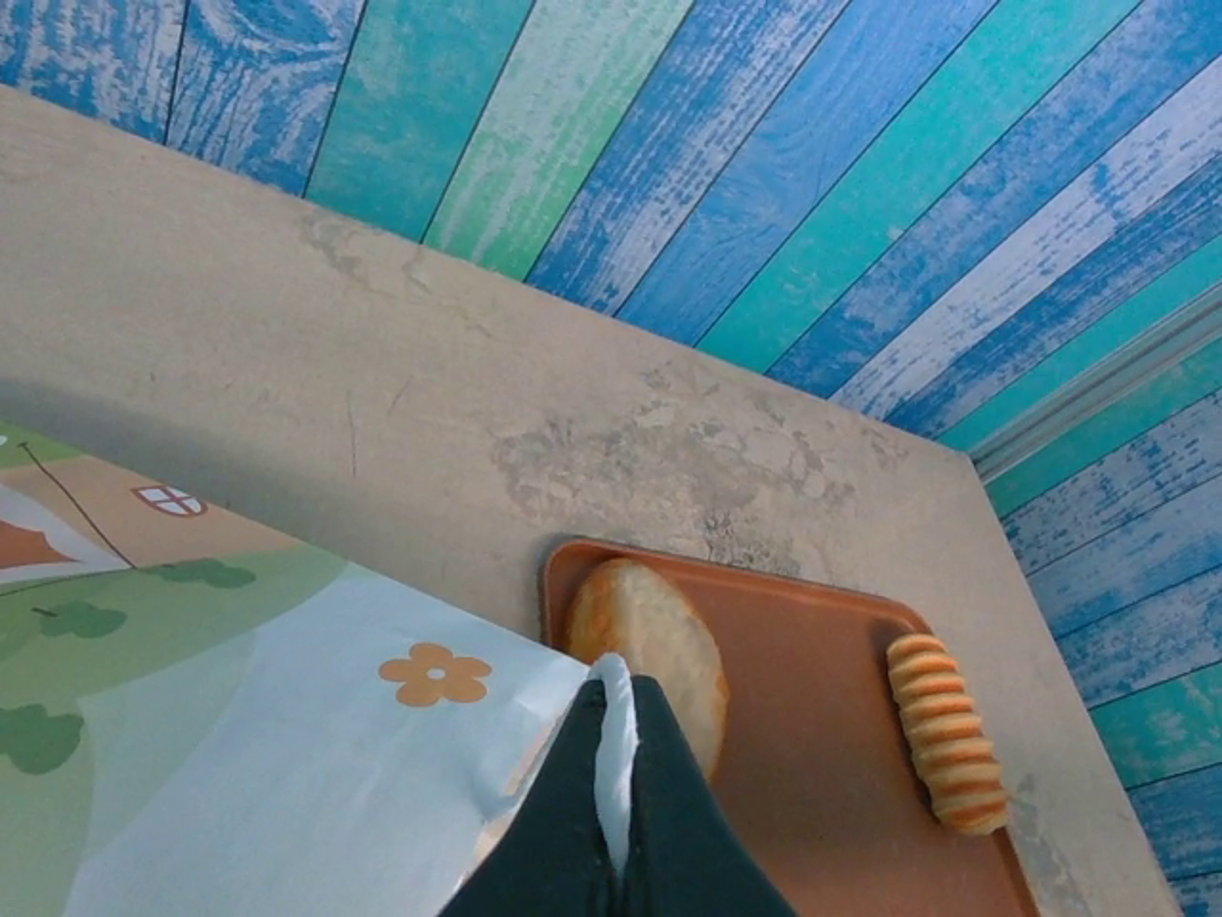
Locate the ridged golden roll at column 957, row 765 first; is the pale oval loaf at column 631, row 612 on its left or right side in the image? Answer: Left
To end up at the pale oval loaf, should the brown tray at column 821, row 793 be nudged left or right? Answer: Left
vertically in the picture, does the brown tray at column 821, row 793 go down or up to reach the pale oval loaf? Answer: Up
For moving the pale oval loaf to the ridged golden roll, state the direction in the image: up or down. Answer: Down
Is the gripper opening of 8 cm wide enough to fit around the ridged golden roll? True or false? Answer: True
